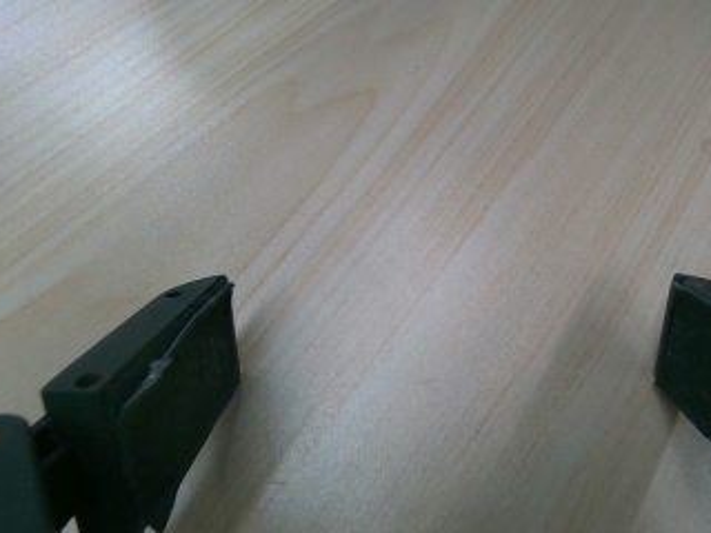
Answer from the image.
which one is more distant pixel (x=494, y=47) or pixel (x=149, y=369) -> pixel (x=494, y=47)
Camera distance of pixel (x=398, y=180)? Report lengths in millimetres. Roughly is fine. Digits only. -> 123
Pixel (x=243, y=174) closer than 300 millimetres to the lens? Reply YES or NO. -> YES
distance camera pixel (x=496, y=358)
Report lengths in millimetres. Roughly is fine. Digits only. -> 100
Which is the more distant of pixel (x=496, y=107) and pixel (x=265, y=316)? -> pixel (x=496, y=107)
